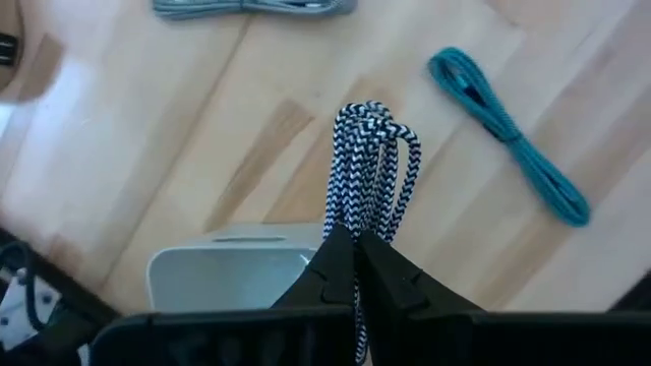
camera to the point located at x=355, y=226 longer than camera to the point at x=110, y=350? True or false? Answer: True
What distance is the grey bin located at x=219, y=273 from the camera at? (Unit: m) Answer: Around 0.302 m
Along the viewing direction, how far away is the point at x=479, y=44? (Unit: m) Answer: Around 0.250 m
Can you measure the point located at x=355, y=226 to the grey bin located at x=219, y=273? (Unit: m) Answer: Around 0.236 m
